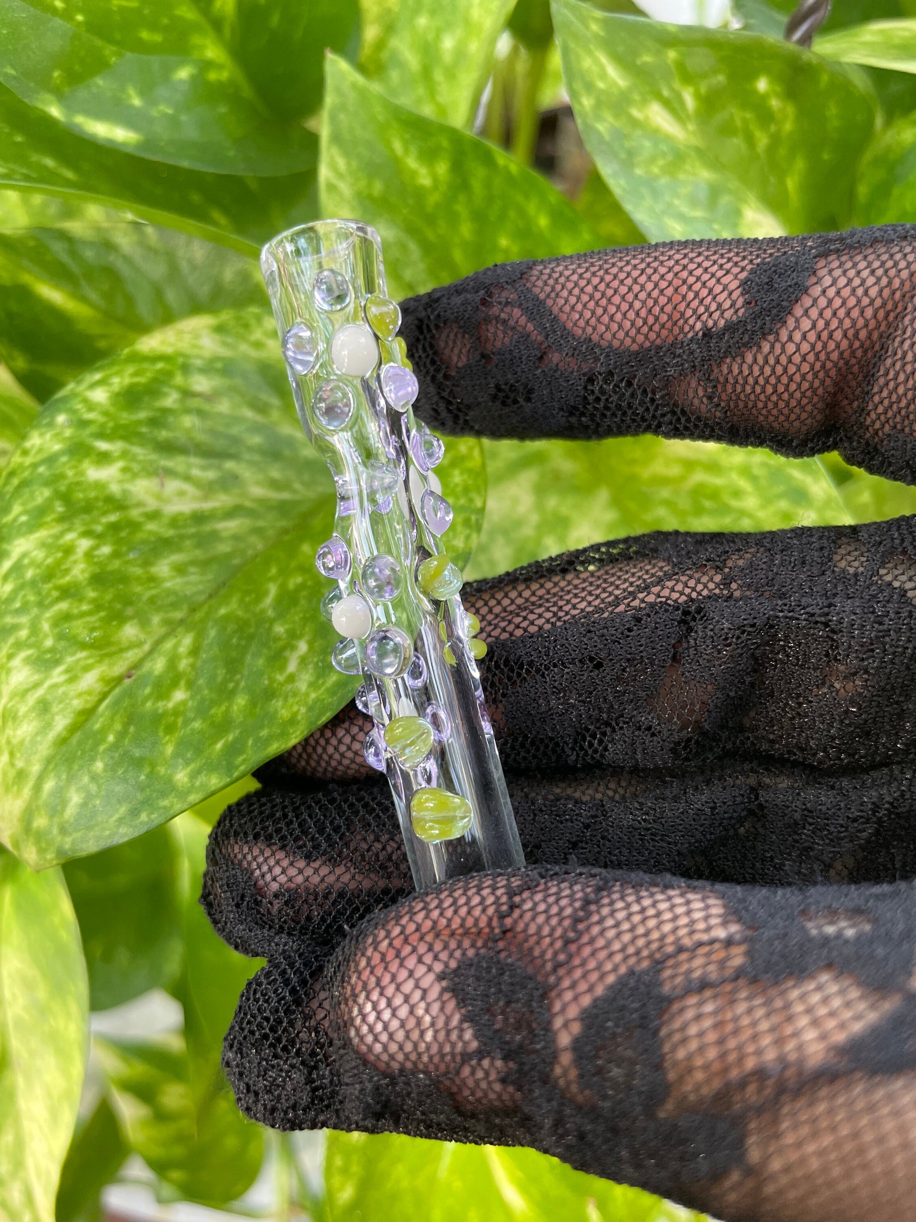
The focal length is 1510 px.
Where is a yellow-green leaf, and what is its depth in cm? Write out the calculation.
Position in the image: (435, 190)
Edge pixels: (323, 131), (591, 248)
Size in the image = √((591 − 323)² + (248 − 131)²) = 292 px
Physical size ≈ 3.1 cm
Depth = focal length × physical size ÷ size in the image = 1510 × 3.1 ÷ 292 = 16.0 cm
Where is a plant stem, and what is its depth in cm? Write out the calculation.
Position in the image: (528, 105)
Edge pixels: (520, 161), (534, 50)
Size in the image = √((534 − 520)² + (161 − 50)²) = 112 px
Physical size ≈ 1.6 cm
Depth = focal length × physical size ÷ size in the image = 1510 × 1.6 ÷ 112 = 21.6 cm
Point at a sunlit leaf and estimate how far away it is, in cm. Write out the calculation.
Position in the image: (189, 1064)
Edge pixels: (189, 1196), (193, 815)
Size in the image = √((193 − 189)² + (1196 − 815)²) = 381 px
Physical size ≈ 5.0 cm
Depth = focal length × physical size ÷ size in the image = 1510 × 5.0 ÷ 381 = 19.8 cm
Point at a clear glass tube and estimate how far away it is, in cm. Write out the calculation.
Position in the image: (389, 553)
Edge pixels: (315, 225), (467, 870)
Size in the image = √((467 − 315)² + (870 − 225)²) = 663 px
Physical size ≈ 6.0 cm
Depth = focal length × physical size ÷ size in the image = 1510 × 6.0 ÷ 663 = 13.7 cm
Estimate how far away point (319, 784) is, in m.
0.153
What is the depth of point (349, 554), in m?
0.136
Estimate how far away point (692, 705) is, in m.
0.146
